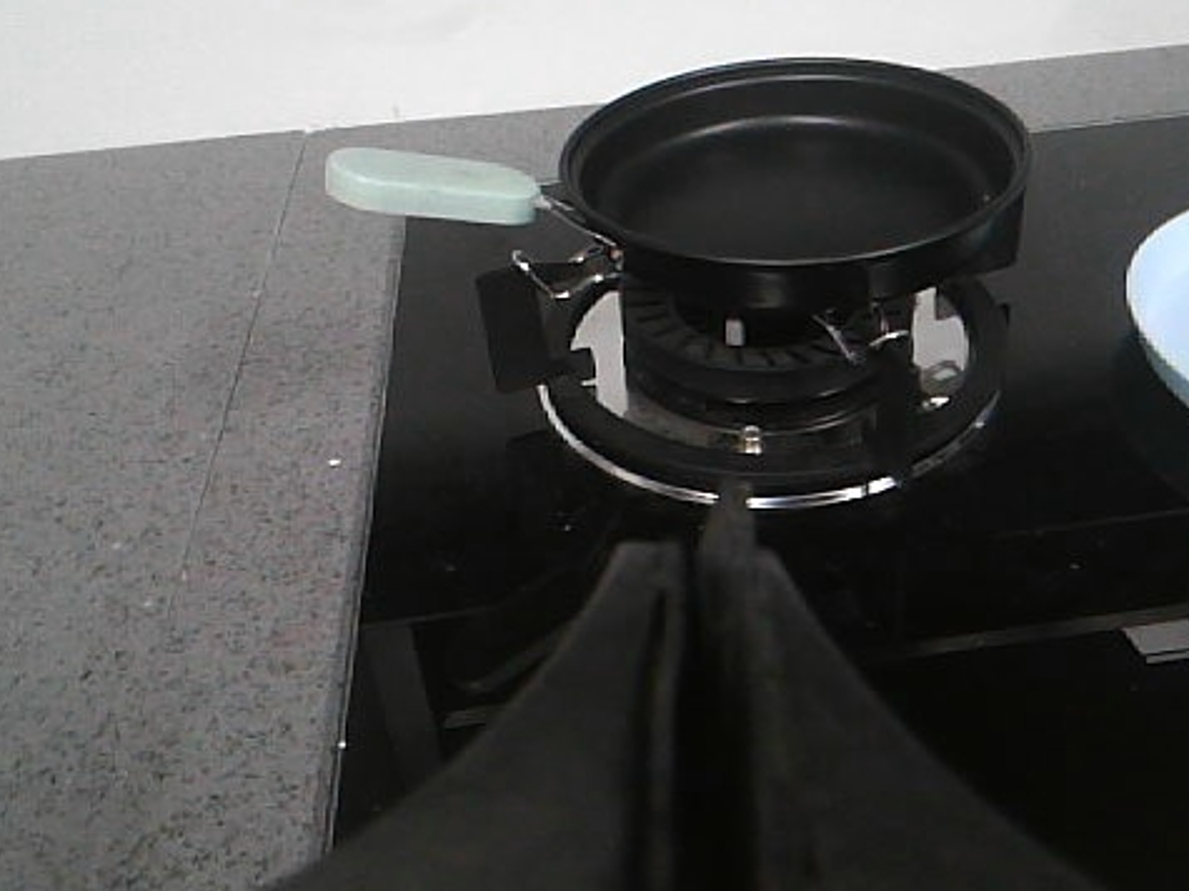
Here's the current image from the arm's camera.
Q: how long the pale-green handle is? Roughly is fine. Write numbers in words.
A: Six centimetres.
